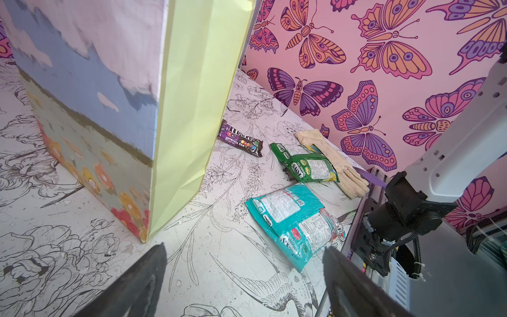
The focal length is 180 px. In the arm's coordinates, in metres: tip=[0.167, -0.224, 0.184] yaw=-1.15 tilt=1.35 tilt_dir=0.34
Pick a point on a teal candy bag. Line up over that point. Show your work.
Teal candy bag: at (291, 215)
Going straight down, the gripper lands: below the picture
Offset right in the picture ~ 0.139 m
Offset up in the picture ~ 0.137 m
Picture right, in the arm's axes = (cos(yaw), sin(yaw)) = (cos(-1.15), sin(-1.15)) = (0.408, -0.913)
Picture up, in the arm's axes = (-sin(yaw), cos(yaw)) = (0.913, 0.408)
Move = offset right * picture right + offset up * picture up = 0.139 * (0.408, -0.913) + 0.137 * (0.913, 0.408) = (0.182, -0.071) m
Goal = tip + move = (0.167, -0.224) + (0.182, -0.071) = (0.349, -0.295) m
Length of the move = sqrt(0.182**2 + (-0.071)**2) = 0.195 m
Lined up before moving (within 0.02 m)? 0.195 >= 0.02, so no
